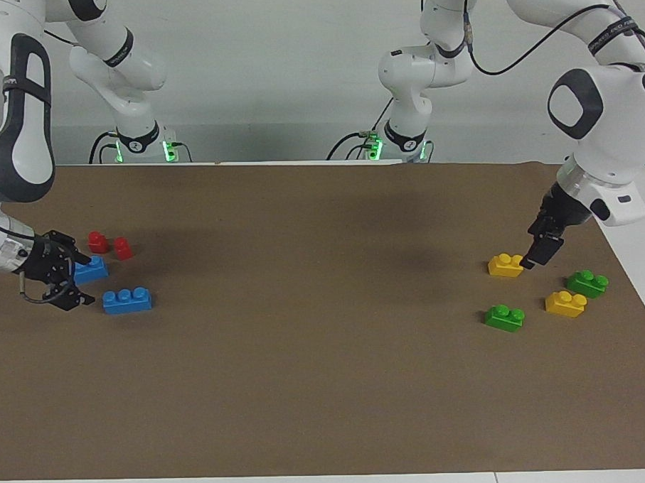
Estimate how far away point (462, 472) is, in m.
0.788
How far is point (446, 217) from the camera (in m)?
1.137
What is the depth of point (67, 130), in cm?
188.1
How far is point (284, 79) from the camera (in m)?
1.737
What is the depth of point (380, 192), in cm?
119.1
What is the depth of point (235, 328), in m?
0.948
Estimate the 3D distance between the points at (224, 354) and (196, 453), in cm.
19.5
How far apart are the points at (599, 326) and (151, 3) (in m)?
1.604
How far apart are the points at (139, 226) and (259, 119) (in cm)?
97.1
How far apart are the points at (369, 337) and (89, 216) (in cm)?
75.6
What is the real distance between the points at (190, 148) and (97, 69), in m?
0.883
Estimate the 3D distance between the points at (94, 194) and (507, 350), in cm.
106.9
